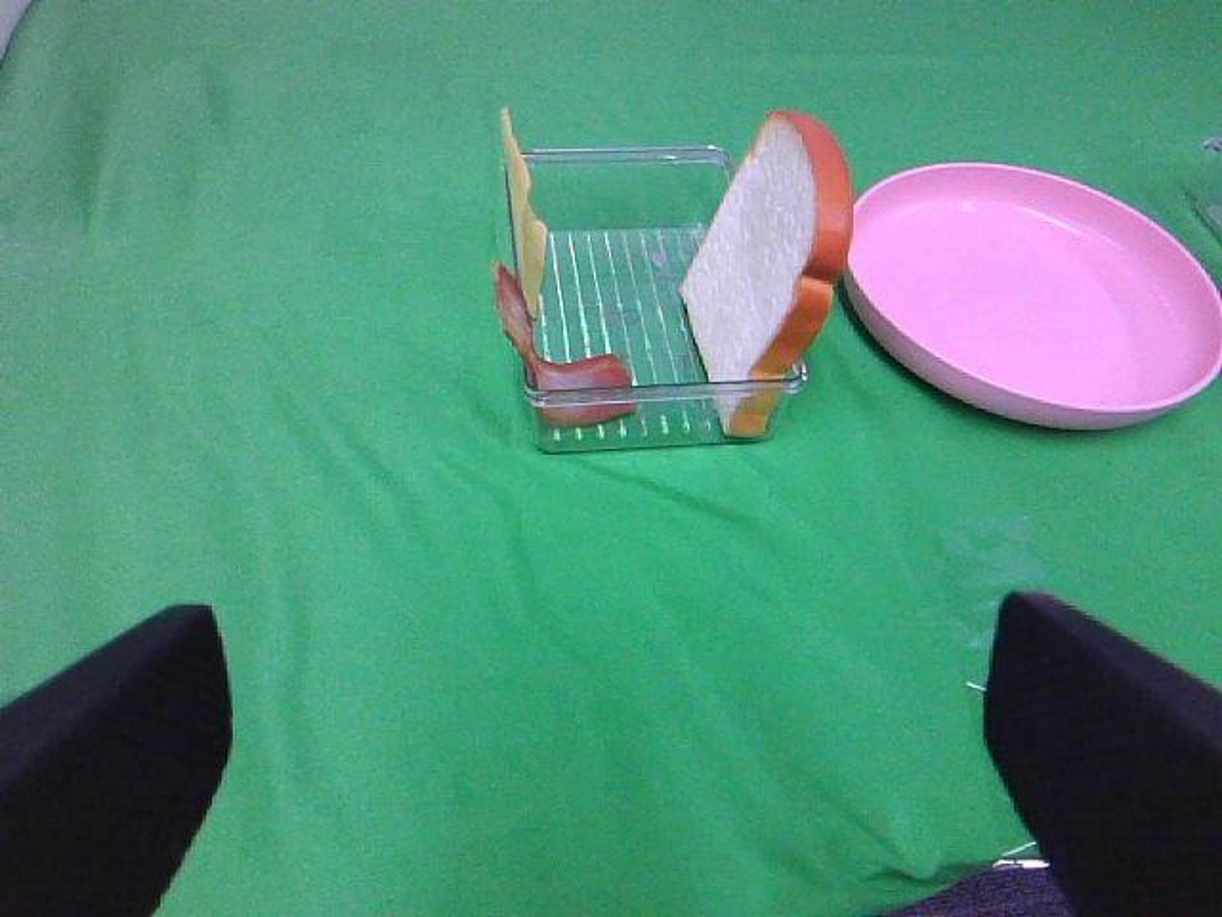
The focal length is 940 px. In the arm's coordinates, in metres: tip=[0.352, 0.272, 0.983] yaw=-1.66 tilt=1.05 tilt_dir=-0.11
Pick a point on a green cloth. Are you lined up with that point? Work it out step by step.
Green cloth: pixel (655, 679)
Going straight down, the gripper lands: below the picture
Gap right in the picture ≈ 0.036 m
Gap up in the picture ≈ 0.111 m
Picture right, in the arm's axes = (cos(yaw), sin(yaw)) = (cos(-1.66), sin(-1.66)) = (-0.089, -0.996)
Picture up, in the arm's axes = (-sin(yaw), cos(yaw)) = (0.996, -0.089)
Move = gap right · picture right + gap up · picture up = 0.036 · (-0.089, -0.996) + 0.111 · (0.996, -0.089) = (0.107, -0.046) m
Target = tip + move = (0.352, 0.272) + (0.107, -0.046) = (0.459, 0.226) m
Distance to move = √(0.107² + (-0.046)²) = 0.116 m
Lined up (within 0.02 m)? 0.116 ≥ 0.02, so no
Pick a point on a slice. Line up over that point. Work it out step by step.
Slice: pixel (770, 262)
Going straight down, the gripper lands: below the picture
Gap right in the picture ≈ 0.086 m
Gap up in the picture ≈ 0.276 m
Picture right, in the arm's axes = (cos(yaw), sin(yaw)) = (cos(-1.66), sin(-1.66)) = (-0.089, -0.996)
Picture up, in the arm's axes = (-sin(yaw), cos(yaw)) = (0.996, -0.089)
Move = gap right · picture right + gap up · picture up = 0.086 · (-0.089, -0.996) + 0.276 · (0.996, -0.089) = (0.267, -0.110) m
Target = tip + move = (0.352, 0.272) + (0.267, -0.110) = (0.619, 0.162) m
Distance to move = √(0.267² + (-0.110)²) = 0.289 m
Already lined up (within 0.02 m)? 0.289 ≥ 0.02, so no
